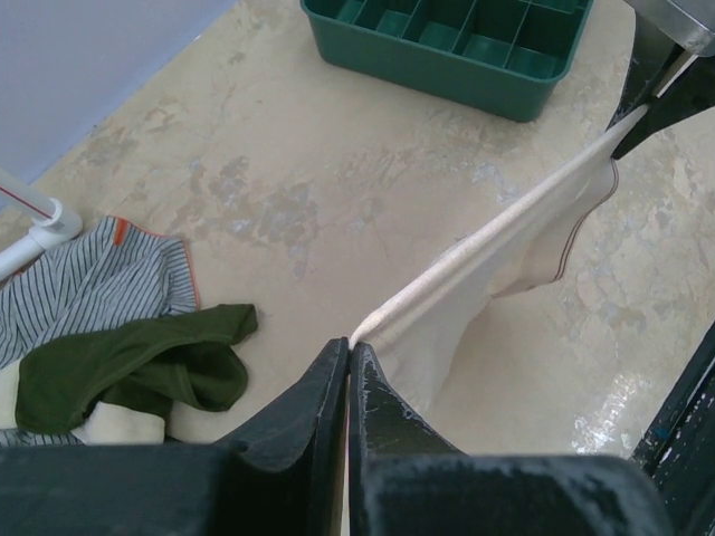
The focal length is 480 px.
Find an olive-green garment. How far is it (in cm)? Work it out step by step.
Pixel: (156, 362)
Opposite edges: (129, 322), (142, 411)
Size in the image = sqrt((142 - 129)**2 + (411 - 322)**2) = 90 px
Physical size ~ 8.2 cm
Distance from the camera = focal length * physical size / size in the image = 480 * 8.2 / 90 = 43.7 cm
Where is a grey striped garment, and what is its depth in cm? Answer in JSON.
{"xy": [110, 279], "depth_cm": 49.8}
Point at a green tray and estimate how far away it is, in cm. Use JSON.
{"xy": [508, 32], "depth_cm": 59.1}
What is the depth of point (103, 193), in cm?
56.8
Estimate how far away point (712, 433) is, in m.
0.451
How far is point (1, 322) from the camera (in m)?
0.487
